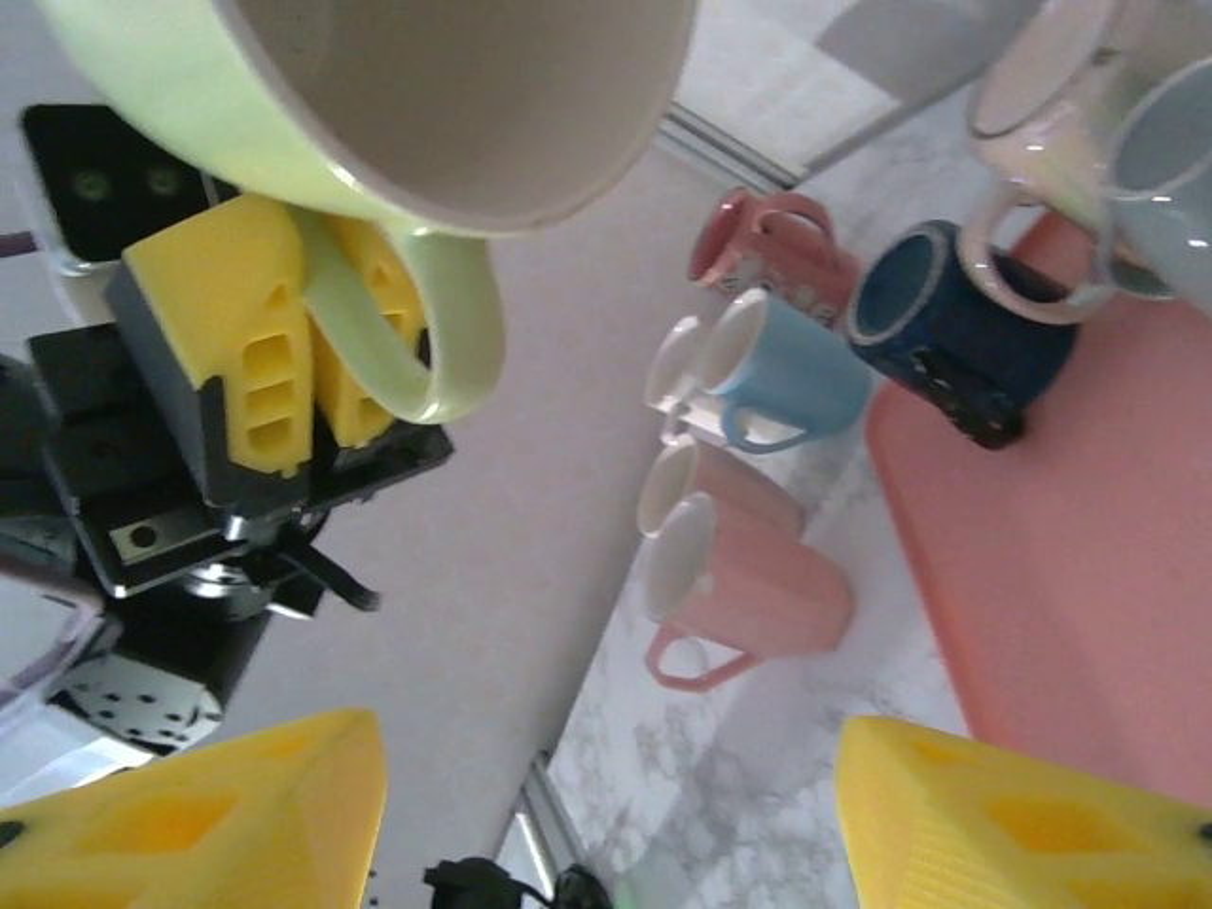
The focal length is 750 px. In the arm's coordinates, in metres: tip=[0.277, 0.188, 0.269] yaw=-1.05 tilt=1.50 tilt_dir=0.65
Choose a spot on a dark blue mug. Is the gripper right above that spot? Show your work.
Dark blue mug: at (947, 315)
Spot straight below the gripper: right of the image
Offset right in the image ≈ 0.031 m, after correcting for the viewing angle (in raw pixels, the point is left of the landing spot)
Offset up in the image ≈ 0.292 m
Image right, in the arm's axes = (cos(yaw), sin(yaw)) = (cos(-1.05), sin(-1.05)) = (0.498, -0.867)
Image up, in the arm's axes = (-sin(yaw), cos(yaw)) = (0.867, 0.498)
Move = offset right × image right + offset up × image up = 0.031 × (0.498, -0.867) + 0.292 × (0.867, 0.498) = (0.269, 0.119) m
New position = tip + move = (0.277, 0.188) + (0.269, 0.119) = (0.546, 0.307) m
Distance to move = √(0.269² + 0.119²) = 0.294 m
Lined up (within 0.02 m)? 0.294 ≥ 0.02, so no
